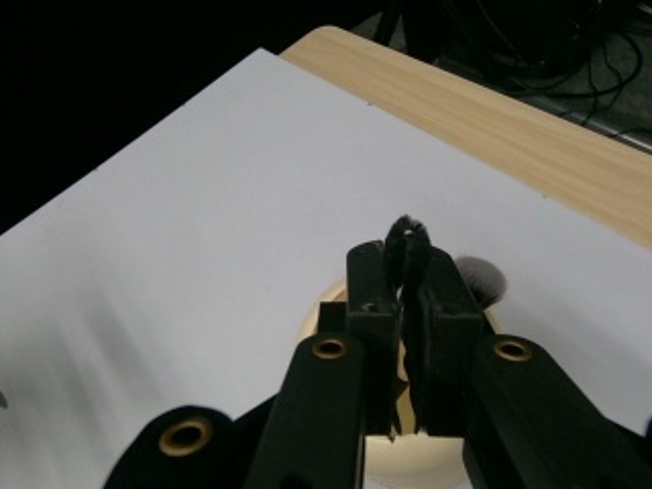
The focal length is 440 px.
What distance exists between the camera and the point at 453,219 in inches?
13.63

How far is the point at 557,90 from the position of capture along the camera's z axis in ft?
4.39

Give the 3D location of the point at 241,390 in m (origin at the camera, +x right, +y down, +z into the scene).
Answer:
(-0.060, 0.104, 0.319)

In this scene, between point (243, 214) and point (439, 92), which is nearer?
point (243, 214)

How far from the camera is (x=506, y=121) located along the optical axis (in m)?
0.41

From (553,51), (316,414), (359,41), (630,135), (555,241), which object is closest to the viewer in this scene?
(316,414)

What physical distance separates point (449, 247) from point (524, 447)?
0.29 m

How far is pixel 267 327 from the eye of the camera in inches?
13.40

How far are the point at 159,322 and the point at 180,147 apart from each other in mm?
212

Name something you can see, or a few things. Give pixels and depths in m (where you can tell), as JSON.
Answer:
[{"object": "soft dark tuft", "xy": [483, 278], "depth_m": 0.179}, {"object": "thin black brush", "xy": [408, 245]}]

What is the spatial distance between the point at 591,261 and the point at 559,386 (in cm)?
28.1

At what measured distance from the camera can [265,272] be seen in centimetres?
37.0

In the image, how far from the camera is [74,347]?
15.13 inches

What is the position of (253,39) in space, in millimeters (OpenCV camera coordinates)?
(-108, -307, 668)

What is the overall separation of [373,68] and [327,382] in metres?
0.51

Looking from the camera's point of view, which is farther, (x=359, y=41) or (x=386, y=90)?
(x=359, y=41)

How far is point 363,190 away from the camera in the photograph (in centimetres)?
38.7

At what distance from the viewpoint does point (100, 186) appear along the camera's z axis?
49.7 centimetres
